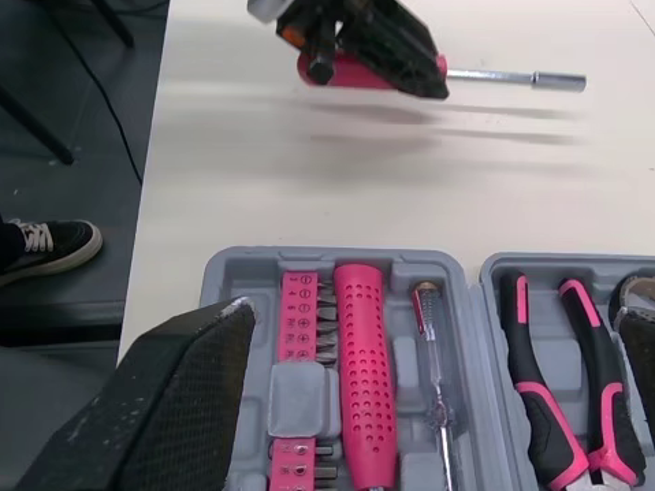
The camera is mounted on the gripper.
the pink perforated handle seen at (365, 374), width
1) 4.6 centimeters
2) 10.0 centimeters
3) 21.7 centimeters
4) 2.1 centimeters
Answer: 4
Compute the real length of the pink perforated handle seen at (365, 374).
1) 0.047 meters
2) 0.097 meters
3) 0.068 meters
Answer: 2
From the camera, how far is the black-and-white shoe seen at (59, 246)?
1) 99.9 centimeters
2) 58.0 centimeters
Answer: 1
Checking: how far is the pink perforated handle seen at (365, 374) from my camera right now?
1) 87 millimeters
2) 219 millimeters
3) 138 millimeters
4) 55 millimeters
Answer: 2
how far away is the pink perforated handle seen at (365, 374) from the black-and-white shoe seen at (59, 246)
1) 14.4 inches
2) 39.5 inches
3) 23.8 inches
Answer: 2
